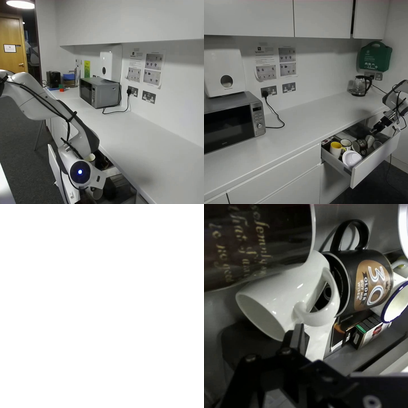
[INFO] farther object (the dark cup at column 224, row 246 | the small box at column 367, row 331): The small box
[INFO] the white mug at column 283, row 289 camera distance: 186mm
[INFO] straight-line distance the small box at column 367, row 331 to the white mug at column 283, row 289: 333mm
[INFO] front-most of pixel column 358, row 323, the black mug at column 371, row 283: The black mug at column 371, row 283
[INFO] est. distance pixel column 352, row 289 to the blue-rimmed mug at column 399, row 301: 194mm
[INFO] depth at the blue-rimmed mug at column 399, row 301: 362mm
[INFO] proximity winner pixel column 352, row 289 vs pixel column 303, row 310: Pixel column 303, row 310
